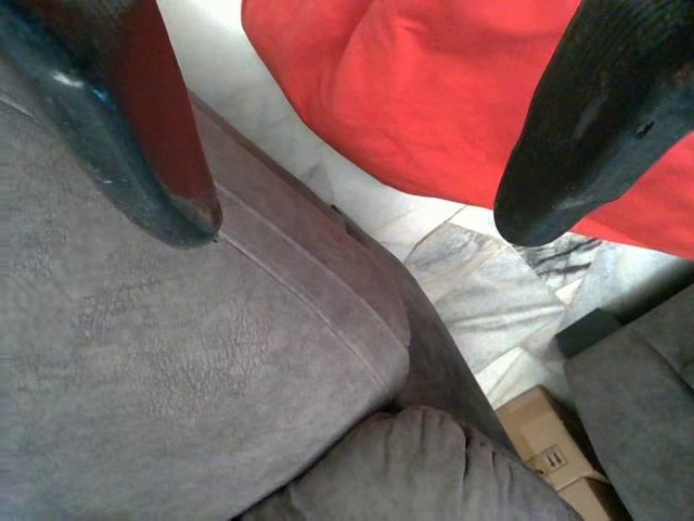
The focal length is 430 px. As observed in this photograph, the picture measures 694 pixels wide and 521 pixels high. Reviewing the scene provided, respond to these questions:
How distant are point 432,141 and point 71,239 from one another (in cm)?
28.1

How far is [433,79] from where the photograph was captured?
0.951 ft

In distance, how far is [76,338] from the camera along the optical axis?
240 mm

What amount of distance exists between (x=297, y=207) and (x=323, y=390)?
156 millimetres

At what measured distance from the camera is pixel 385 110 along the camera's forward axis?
1.186ft

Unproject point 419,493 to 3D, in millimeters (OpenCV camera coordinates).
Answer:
(50, 168, 306)

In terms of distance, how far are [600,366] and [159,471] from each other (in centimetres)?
92.7

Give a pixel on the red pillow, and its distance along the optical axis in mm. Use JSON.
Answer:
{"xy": [434, 98], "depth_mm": 313}

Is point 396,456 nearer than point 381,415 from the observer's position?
Yes

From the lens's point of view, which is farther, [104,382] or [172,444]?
[172,444]

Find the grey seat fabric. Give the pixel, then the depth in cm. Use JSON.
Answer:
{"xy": [163, 358], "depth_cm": 26.5}

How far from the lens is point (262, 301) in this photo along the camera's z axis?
29.5 centimetres

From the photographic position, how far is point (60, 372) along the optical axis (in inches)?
9.59

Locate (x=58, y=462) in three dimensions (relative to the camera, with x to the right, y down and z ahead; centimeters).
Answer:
(-18.6, 13.1, 27.4)

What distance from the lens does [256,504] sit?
0.385 meters

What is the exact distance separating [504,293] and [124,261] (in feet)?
2.767

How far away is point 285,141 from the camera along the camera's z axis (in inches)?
25.84

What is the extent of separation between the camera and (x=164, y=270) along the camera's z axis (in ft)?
0.835

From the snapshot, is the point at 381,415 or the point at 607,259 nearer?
the point at 381,415
